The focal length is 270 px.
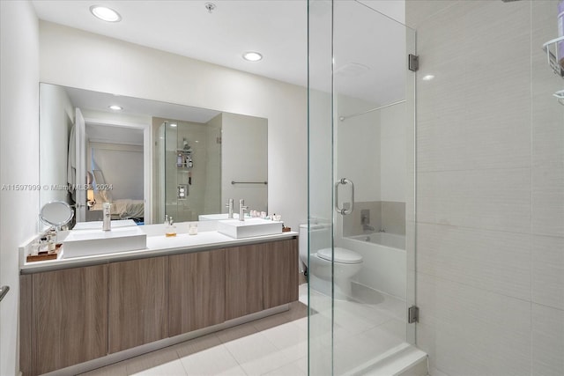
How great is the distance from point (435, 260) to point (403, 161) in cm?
63

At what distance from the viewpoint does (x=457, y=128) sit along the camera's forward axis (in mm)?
1541

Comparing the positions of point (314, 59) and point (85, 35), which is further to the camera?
point (85, 35)

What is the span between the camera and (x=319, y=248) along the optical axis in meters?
1.46

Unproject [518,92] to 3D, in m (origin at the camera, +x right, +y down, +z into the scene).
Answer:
(1.14, -0.46, 1.32)

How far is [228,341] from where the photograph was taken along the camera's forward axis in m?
2.20

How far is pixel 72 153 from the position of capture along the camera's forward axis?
7.15 ft

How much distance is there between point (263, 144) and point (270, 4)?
1.49m

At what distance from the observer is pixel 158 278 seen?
6.64 feet

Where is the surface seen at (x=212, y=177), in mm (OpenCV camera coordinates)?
(-723, -111, 2861)

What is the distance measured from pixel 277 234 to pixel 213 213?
700 mm

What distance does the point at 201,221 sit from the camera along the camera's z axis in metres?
2.75

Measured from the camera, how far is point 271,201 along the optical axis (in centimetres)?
326

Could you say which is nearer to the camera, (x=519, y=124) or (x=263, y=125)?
(x=519, y=124)

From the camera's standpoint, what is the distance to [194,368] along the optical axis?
6.12 feet

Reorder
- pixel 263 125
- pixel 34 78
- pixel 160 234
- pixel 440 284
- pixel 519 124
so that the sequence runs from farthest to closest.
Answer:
1. pixel 263 125
2. pixel 160 234
3. pixel 34 78
4. pixel 440 284
5. pixel 519 124

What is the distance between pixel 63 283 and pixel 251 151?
79.0 inches

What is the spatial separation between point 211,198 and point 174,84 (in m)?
1.16

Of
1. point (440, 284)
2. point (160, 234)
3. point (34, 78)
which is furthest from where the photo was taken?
point (160, 234)

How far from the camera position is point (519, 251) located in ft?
4.33

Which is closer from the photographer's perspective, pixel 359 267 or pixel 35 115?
pixel 359 267

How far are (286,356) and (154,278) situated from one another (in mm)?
1122

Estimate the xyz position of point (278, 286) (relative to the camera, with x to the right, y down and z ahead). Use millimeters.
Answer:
(-30, 949, 2631)
